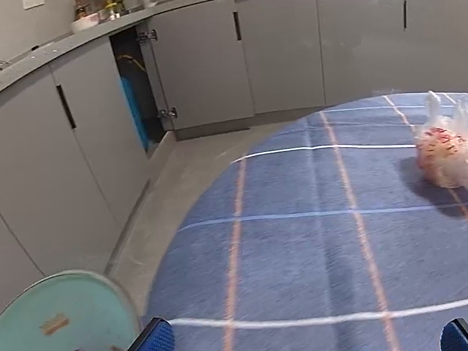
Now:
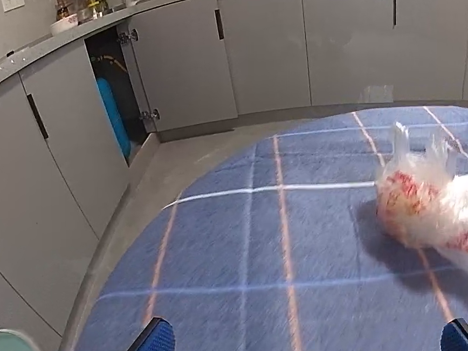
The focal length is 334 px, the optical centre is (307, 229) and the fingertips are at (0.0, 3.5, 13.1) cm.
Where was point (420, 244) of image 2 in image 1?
[452, 184]
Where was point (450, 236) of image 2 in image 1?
out of view
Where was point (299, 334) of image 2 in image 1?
[368, 243]
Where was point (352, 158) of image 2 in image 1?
[389, 127]
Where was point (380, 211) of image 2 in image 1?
[421, 157]
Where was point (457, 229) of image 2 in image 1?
out of view
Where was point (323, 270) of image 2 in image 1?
[379, 202]
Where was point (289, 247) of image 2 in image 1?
[350, 186]
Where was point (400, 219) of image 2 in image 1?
[438, 161]
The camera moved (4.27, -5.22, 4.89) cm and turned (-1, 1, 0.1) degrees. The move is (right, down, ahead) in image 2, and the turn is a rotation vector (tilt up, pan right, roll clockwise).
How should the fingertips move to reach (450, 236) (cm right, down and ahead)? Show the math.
Match in image 1: out of view, so can't triangulate
Depth by eye ≈ 18.0 cm
Right of the camera ≈ 8.3 cm
Down from the camera ≈ 0.4 cm
Offset = (right, down, depth) - fingertips = (8.3, 0.4, 18.0) - (0.0, 3.5, 13.1) = (8.3, -3.1, 4.9) cm
If I closed now, would that point be between the fingertips? no
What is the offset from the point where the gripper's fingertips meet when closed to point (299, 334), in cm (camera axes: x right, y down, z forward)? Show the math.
Match in image 1: (368, 243)
Lens distortion: small
Corrected for the turn = (368, 243) rotated by (1, -1, -0.1) degrees = (362, 237)
Parallax in y = 237 - 334 = -97 px
Pixels from centre = 237 - 229 = 8 px
Depth = (focal length × move down - pixels from centre × move ahead) / parallax = (334 × (-5.22) - 8 × 4.89) / (-97) = (-1743.48 - 39.12) / (-97) = -1782.6 / (-97) = 18.4 cm
Right of the camera ≈ -0.4 cm
Down from the camera ≈ 6.0 cm
Offset = (right, down, depth) - fingertips = (-0.4, 6.0, 18.4) - (0.0, 3.5, 13.1) = (-0.4, 2.5, 5.3) cm
If I closed now, would that point be between the fingertips? no
